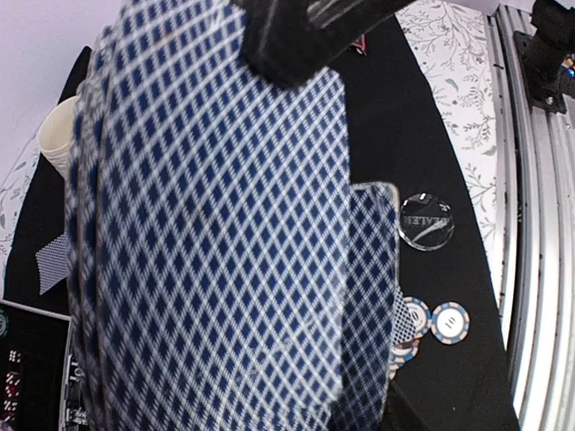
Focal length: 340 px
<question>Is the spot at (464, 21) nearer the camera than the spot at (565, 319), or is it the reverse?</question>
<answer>spot at (565, 319)</answer>
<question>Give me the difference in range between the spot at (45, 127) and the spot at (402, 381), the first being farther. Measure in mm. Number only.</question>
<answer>84</answer>
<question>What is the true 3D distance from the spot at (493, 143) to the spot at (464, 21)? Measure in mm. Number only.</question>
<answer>292</answer>
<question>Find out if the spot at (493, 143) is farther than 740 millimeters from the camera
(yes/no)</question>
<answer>no</answer>
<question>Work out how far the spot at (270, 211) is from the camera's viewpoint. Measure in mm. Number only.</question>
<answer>63</answer>
